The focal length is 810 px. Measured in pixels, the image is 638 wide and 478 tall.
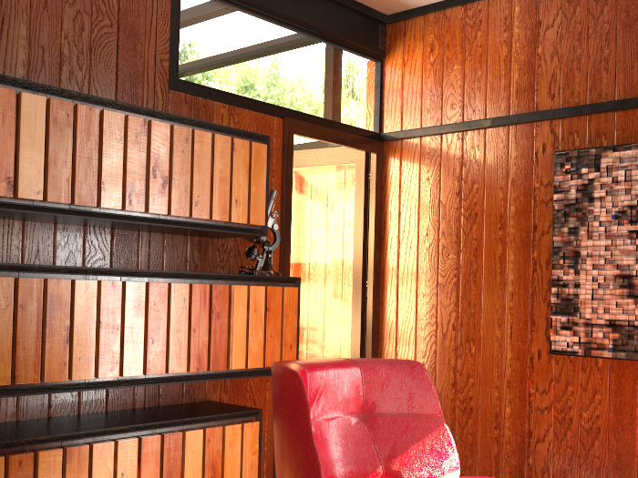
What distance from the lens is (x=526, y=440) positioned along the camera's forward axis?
3.58 meters

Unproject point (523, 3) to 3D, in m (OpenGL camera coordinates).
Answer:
(0.92, 1.06, -3.75)

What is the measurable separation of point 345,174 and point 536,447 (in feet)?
5.42

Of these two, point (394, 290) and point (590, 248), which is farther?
point (394, 290)

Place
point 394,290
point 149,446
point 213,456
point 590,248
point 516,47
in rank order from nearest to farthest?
point 149,446, point 213,456, point 590,248, point 516,47, point 394,290

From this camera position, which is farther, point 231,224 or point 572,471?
point 572,471

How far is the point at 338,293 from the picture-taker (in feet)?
13.9

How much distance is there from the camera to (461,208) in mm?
3878

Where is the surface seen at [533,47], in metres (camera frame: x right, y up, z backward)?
(0.95, 0.85, -3.70)

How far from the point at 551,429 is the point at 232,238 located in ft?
5.26

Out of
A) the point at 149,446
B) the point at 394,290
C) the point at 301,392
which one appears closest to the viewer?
the point at 301,392

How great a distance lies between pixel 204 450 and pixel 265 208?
3.07 ft

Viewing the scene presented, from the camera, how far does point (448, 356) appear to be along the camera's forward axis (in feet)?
12.7

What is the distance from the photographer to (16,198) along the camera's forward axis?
2.34 meters

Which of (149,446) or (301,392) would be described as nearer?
(301,392)

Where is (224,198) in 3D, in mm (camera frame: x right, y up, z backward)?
(-342, 148, -2927)

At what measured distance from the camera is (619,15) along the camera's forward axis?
3457mm

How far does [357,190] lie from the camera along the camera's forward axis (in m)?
4.20

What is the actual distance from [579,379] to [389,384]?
1.46 metres

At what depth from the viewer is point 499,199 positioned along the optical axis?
148 inches

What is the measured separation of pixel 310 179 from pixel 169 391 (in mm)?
1645

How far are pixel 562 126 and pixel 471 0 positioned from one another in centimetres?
79

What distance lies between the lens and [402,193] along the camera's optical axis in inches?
162
